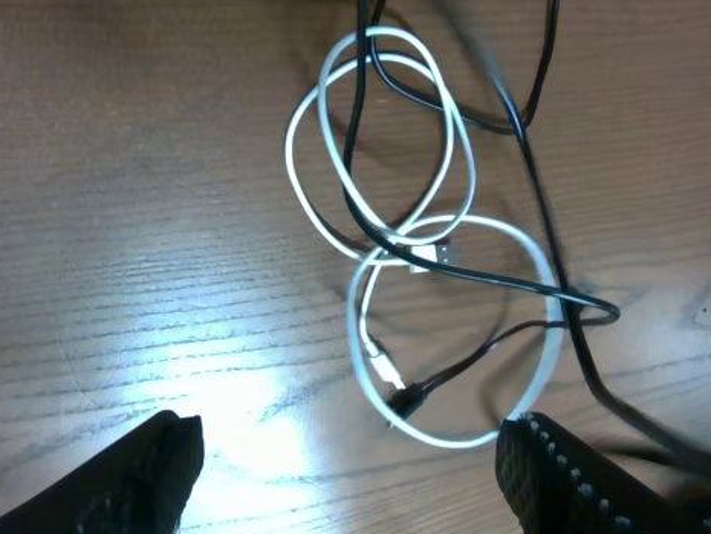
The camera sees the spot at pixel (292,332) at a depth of 25 cm.
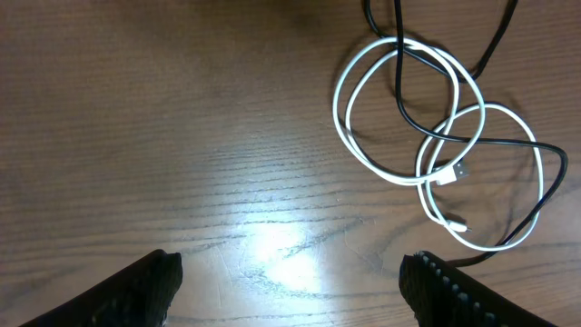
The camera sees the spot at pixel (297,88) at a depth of 20 cm.
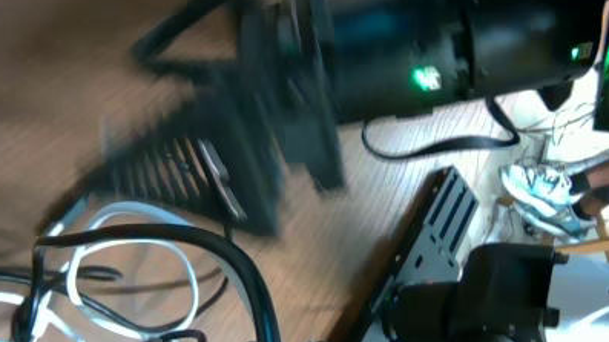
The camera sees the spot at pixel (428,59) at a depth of 20 cm.
